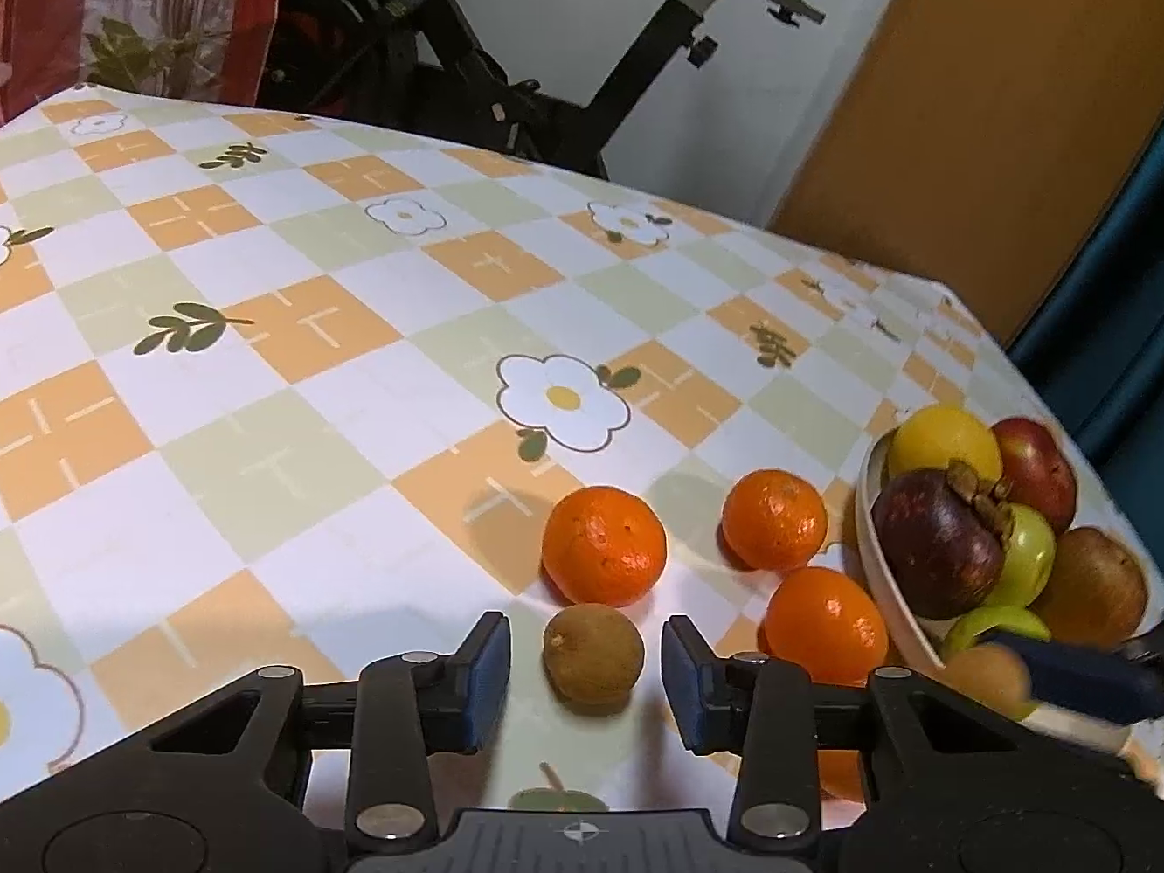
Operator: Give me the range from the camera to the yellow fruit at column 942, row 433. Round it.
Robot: That's 25 cm.
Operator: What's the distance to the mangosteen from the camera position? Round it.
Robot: That's 20 cm.
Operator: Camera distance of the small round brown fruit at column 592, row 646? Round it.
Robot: 16 cm from the camera.
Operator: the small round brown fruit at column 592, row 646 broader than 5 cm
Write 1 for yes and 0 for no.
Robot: 0
